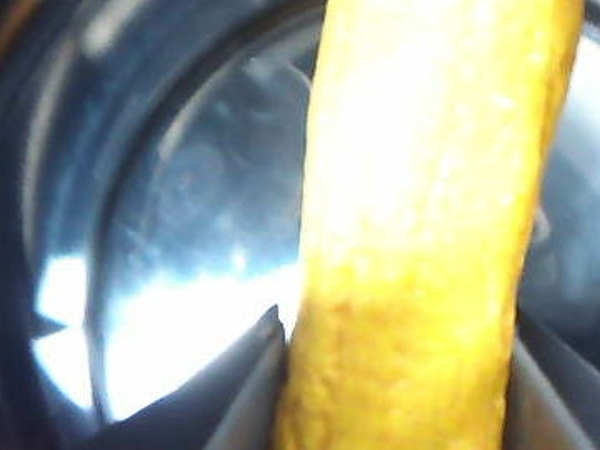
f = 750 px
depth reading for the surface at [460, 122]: 4.0 inches
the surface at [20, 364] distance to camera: 6.7 inches
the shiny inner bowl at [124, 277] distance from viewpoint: 7.3 inches
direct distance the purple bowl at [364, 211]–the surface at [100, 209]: not found
